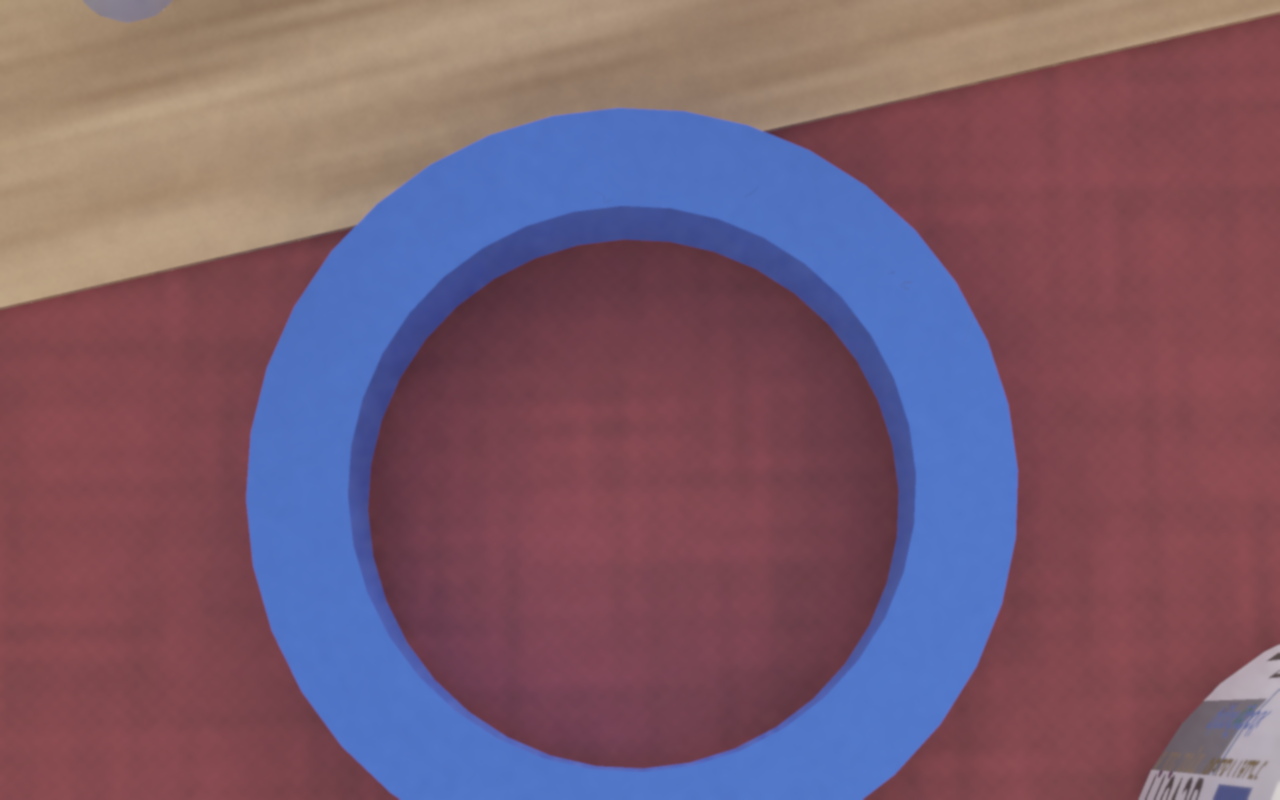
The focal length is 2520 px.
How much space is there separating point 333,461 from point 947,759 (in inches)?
3.82

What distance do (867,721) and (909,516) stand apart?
2.9 centimetres

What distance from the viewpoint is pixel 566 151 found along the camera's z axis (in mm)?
343

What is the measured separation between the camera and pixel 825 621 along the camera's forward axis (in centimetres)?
36.1

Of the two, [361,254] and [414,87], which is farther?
[414,87]

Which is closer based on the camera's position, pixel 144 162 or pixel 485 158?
pixel 485 158

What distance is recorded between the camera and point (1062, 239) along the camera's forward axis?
36.7 cm

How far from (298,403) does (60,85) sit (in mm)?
68

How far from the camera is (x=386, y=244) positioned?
342mm

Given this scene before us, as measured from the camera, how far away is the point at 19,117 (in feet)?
1.210

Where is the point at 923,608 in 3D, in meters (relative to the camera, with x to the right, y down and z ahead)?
(0.038, 0.028, 0.335)

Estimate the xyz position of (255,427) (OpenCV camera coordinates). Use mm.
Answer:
(-52, 4, 339)

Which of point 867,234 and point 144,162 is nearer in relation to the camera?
point 867,234

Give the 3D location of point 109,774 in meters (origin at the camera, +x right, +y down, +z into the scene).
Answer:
(-0.075, 0.053, 0.358)

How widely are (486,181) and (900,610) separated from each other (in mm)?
80

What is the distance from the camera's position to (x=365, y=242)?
1.121ft

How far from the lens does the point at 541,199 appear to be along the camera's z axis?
13.48 inches

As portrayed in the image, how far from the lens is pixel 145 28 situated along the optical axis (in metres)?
0.370

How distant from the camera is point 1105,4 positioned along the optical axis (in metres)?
0.370

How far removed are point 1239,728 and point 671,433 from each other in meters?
0.093

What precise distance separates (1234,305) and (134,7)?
161mm
